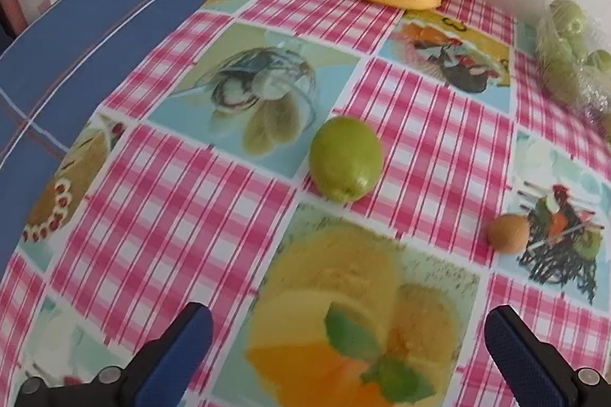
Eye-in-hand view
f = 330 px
distance from camera to the green fruit seen at (344, 157) (centimeters): 15
the green fruit seen at (344, 157) aperture needed (centimeters): 4
